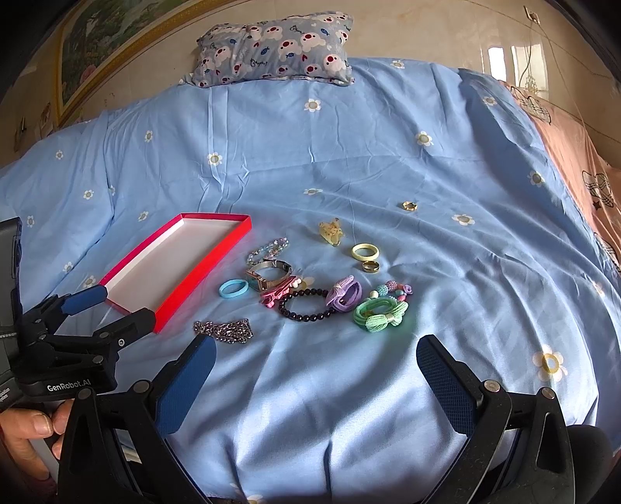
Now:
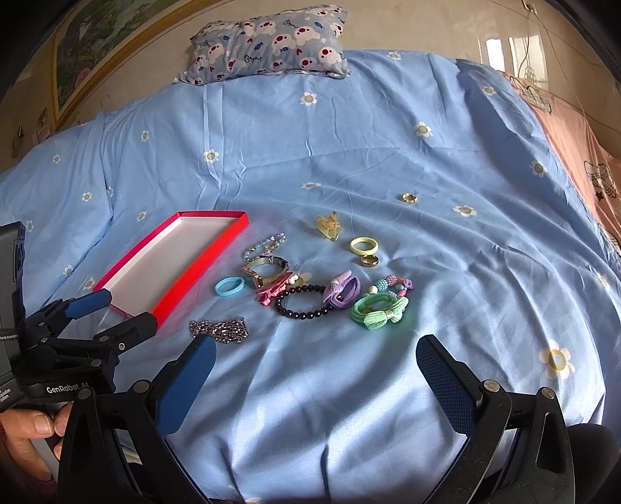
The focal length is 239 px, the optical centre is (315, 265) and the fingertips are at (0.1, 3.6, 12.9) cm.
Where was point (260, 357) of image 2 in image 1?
[265, 357]
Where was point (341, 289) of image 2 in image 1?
[343, 293]
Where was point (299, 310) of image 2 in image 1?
[302, 312]
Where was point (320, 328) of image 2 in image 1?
[323, 330]
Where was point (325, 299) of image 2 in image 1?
[328, 303]
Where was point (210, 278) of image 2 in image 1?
[213, 280]
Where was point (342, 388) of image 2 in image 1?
[344, 387]
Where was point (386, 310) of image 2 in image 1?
[387, 313]
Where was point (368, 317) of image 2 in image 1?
[370, 320]
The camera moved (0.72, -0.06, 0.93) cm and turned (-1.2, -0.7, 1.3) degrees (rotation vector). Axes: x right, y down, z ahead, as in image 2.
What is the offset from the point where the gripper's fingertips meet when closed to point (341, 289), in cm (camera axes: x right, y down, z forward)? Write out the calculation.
Match in image 1: (343, 293)
Lens distortion: small
Corrected for the turn = (343, 293) rotated by (1.2, 0.7, -1.3) degrees = (346, 287)
Disparity in x = 346 - 341 = 5 px, too small to triangulate
Estimated depth ≈ 24.0 cm
Right of the camera = (x - centre x) · depth / focal length = (341 - 315) · 24.0 / 239 = 2.6 cm
Down from the camera = (y - centre y) · depth / focal length = (289 - 265) · 24.0 / 239 = 2.4 cm
From the fingertips = (right, down, depth) - fingertips = (2.6, 2.4, 24.0) - (0.1, 3.6, 12.9) = (2.5, -1.2, 11.1) cm
If I closed now, would that point be between the fingertips? no
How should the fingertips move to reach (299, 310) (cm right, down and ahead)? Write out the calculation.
Match in image 1: (302, 312)
Lens distortion: small
Corrected for the turn = (302, 312) rotated by (1.2, 0.7, -1.3) degrees = (306, 307)
Disparity in x = 306 - 299 = 7 px, too small to triangulate
Estimated depth ≈ 25.3 cm
Right of the camera = (x - centre x) · depth / focal length = (299 - 315) · 25.3 / 239 = -1.7 cm
Down from the camera = (y - centre y) · depth / focal length = (310 - 265) · 25.3 / 239 = 4.8 cm
From the fingertips = (right, down, depth) - fingertips = (-1.7, 4.8, 25.3) - (0.1, 3.6, 12.9) = (-1.8, 1.2, 12.4) cm
If I closed now, would that point be between the fingertips? no
